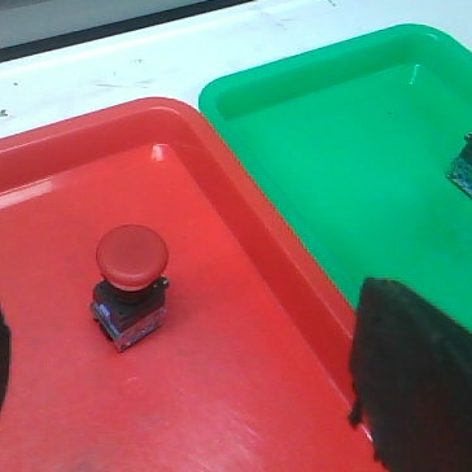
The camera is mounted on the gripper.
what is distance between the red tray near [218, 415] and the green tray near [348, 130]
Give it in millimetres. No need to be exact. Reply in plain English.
That's roughly 268 mm.
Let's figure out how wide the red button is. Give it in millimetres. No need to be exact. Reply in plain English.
I'd say 37 mm.
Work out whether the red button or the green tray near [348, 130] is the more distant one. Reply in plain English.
I'd go with the green tray.
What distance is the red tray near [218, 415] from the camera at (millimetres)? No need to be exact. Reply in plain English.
356 mm or so.
